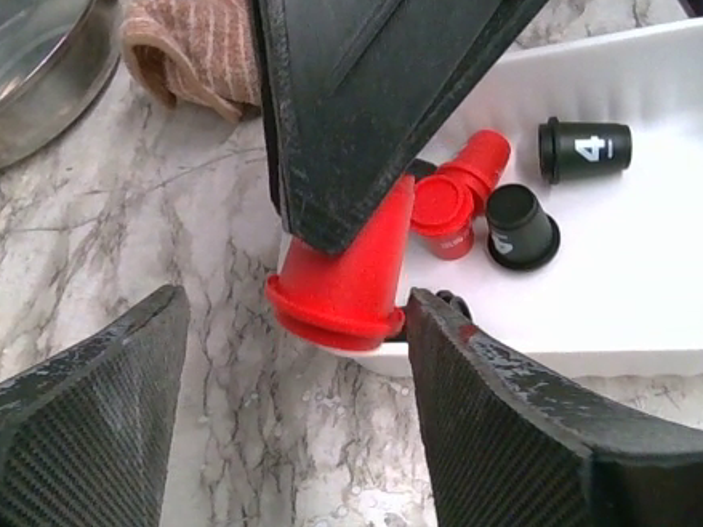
Input: How far left/right must the TCP travel to sit in line with the shallow white plastic basket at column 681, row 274?
Output: The left-right offset of the shallow white plastic basket with respect to the end effector is 7.3 inches to the right.
Input: How far off is the shallow white plastic basket from whoever took this picture?
Output: In camera coordinates, the shallow white plastic basket has a depth of 11.6 inches.
